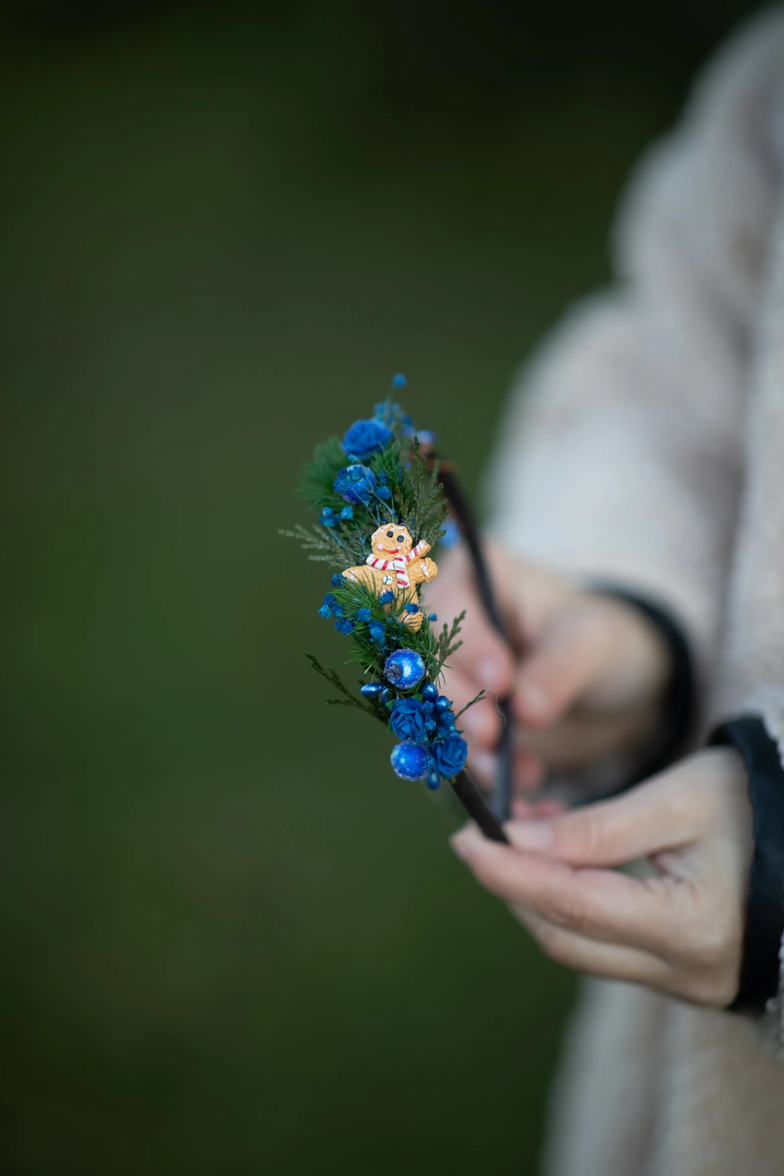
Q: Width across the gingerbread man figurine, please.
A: Roughly 3.2 cm.
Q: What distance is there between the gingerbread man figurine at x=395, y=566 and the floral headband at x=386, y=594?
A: Roughly 1.1 cm.
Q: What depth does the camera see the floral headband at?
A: Roughly 40.1 cm.
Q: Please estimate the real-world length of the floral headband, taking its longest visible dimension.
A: Roughly 16.5 cm.
